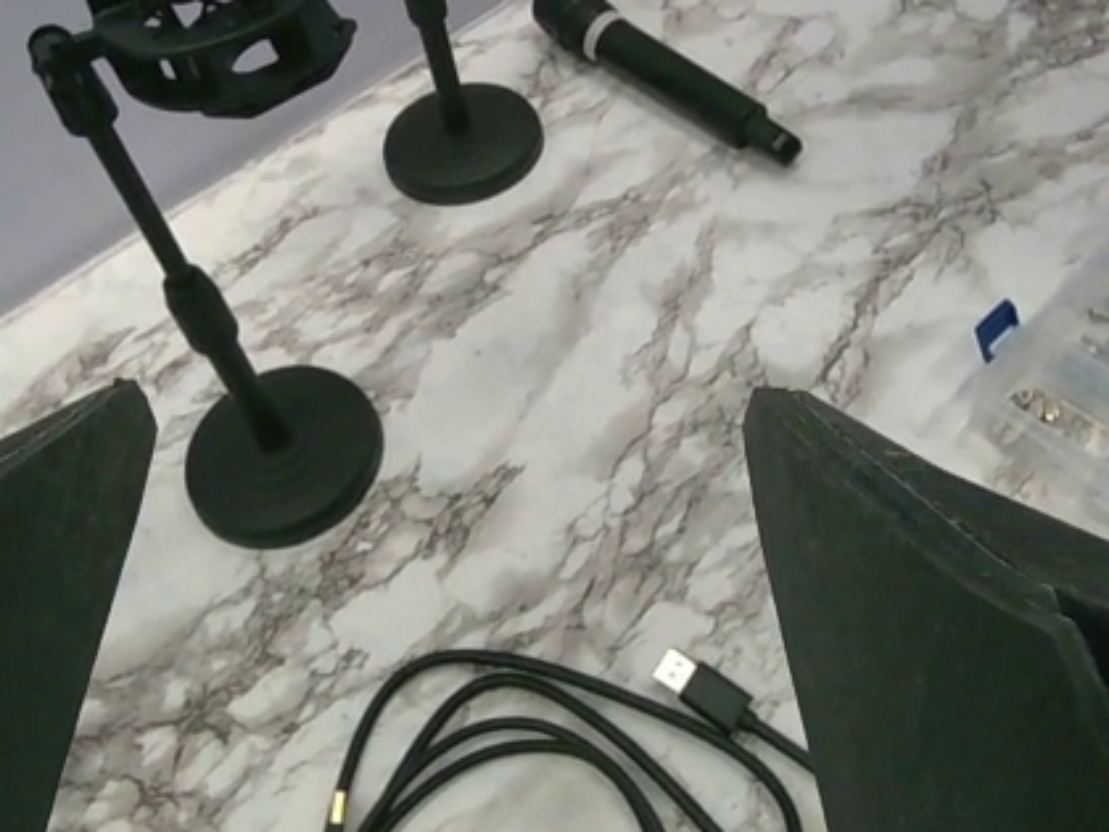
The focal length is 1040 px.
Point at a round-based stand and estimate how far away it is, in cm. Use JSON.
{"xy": [260, 497], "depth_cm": 54.1}
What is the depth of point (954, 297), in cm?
56.7
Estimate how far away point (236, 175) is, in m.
0.74
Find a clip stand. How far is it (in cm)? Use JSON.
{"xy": [466, 141], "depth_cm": 69.7}
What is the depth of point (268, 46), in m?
0.38
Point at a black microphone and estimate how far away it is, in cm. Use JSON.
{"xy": [571, 11], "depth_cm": 74.1}
